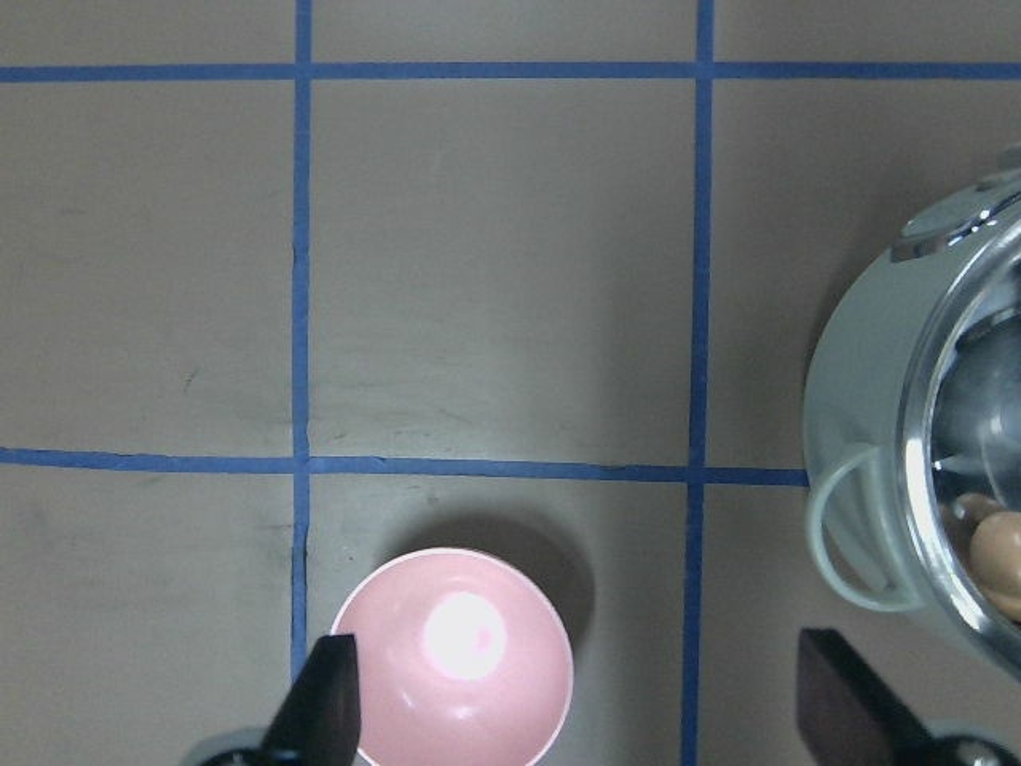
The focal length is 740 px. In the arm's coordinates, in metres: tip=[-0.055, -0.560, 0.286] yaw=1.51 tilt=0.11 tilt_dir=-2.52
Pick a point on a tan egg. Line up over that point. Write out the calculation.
Tan egg: at (997, 535)
Spot straight below the gripper: (567, 469)
Error right in the picture ≈ 0.215 m
Error up in the picture ≈ -0.025 m
Picture right, in the arm's axes = (cos(yaw), sin(yaw)) = (cos(1.51), sin(1.51)) = (0.061, 0.998)
Picture up, in the arm's axes = (-sin(yaw), cos(yaw)) = (-0.998, 0.061)
Move = error right · picture right + error up · picture up = 0.215 · (0.061, 0.998) + (-0.025) · (-0.998, 0.061) = (0.038, 0.213) m
Target = tip + move = (-0.055, -0.560) + (0.038, 0.213) = (-0.017, -0.347) m
Distance to move = √(0.038² + 0.213²) = 0.216 m
Lined up before moving (within 0.02 m)? 0.216 ≥ 0.02, so no
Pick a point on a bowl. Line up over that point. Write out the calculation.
Bowl: at (466, 666)
Spot straight below the gripper: (567, 469)
Error right in the picture ≈ -0.061 m
Error up in the picture ≈ -0.118 m
Picture right, in the arm's axes = (cos(yaw), sin(yaw)) = (cos(1.51), sin(1.51)) = (0.061, 0.998)
Picture up, in the arm's axes = (-sin(yaw), cos(yaw)) = (-0.998, 0.061)
Move = error right · picture right + error up · picture up = -0.061 · (0.061, 0.998) + (-0.118) · (-0.998, 0.061) = (0.114, -0.068) m
Target = tip + move = (-0.055, -0.560) + (0.114, -0.068) = (0.059, -0.628) m
Distance to move = √(0.114² + (-0.068)²) = 0.133 m
Lined up before moving (within 0.02 m)? 0.133 ≥ 0.02, so no
